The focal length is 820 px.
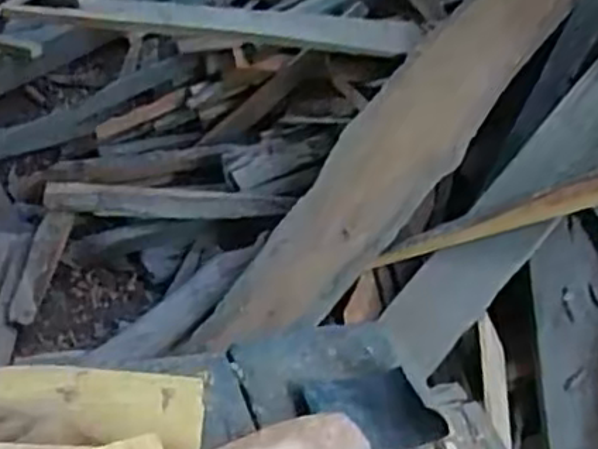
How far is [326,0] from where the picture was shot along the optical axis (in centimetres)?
190.3

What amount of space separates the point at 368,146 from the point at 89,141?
0.728 m

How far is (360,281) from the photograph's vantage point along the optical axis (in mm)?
1417

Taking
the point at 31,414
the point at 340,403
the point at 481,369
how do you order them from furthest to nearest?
1. the point at 481,369
2. the point at 340,403
3. the point at 31,414

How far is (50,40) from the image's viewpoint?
2.072 metres

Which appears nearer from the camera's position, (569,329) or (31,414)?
(31,414)

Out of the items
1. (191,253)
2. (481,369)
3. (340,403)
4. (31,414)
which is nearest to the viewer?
(31,414)

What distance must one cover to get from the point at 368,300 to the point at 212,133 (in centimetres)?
68.7

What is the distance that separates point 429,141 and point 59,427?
0.913 metres

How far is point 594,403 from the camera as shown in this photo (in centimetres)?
139.6

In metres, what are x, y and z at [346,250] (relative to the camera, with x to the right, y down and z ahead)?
(0.076, 0.045, 1.433)

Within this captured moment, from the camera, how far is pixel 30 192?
1.756m

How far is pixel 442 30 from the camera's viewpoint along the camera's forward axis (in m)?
1.599

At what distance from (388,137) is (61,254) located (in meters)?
0.675

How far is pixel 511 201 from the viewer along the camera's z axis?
1.391 m

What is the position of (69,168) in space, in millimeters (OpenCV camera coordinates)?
(-502, -123, 1757)

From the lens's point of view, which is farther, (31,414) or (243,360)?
(243,360)

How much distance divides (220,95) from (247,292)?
0.618 metres

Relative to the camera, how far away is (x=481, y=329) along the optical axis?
1.340 meters

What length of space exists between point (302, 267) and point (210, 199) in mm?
300

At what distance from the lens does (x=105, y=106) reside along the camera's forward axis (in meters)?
1.866

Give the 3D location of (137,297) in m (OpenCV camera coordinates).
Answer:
(-0.324, 0.146, 1.618)
